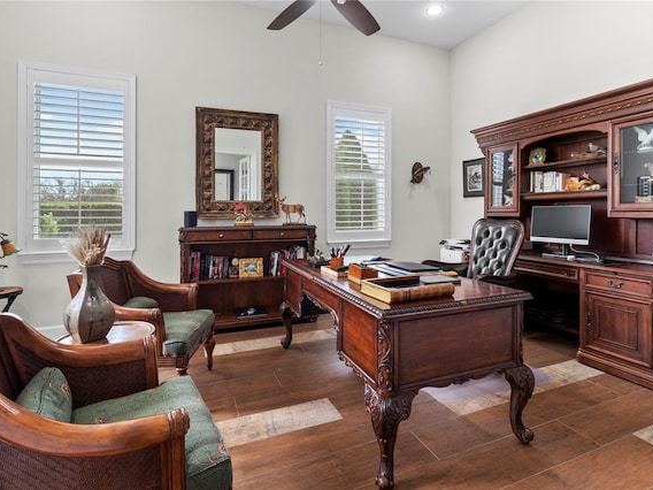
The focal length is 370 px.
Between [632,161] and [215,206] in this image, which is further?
[215,206]

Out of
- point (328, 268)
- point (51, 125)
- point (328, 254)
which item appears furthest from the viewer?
point (328, 254)

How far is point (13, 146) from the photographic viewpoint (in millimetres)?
3356

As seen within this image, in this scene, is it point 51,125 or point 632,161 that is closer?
point 632,161

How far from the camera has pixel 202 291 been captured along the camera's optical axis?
4.07 metres

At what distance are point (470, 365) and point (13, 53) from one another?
175 inches

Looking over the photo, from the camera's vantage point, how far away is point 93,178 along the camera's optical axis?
12.0ft

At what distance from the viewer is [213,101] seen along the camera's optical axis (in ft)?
13.3

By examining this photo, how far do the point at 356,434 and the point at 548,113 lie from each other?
332 centimetres

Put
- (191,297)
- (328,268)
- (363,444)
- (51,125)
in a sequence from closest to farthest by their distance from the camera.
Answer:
(363,444)
(328,268)
(191,297)
(51,125)

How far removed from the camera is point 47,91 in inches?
137

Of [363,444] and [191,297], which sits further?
[191,297]

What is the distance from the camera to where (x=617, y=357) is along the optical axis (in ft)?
9.03

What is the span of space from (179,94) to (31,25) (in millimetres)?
1316

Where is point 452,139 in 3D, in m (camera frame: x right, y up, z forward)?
(1.78, 1.49, 5.29)

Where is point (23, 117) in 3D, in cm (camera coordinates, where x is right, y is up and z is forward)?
(-273, 114, 338)

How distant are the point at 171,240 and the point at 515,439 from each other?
3472 mm

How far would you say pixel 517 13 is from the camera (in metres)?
4.32

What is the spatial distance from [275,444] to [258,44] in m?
4.02

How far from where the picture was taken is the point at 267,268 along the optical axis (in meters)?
4.26

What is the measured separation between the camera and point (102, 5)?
3620 millimetres

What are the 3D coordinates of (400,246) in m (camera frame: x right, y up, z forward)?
(1.00, -0.02, 5.05)

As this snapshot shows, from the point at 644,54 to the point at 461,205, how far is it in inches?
94.6
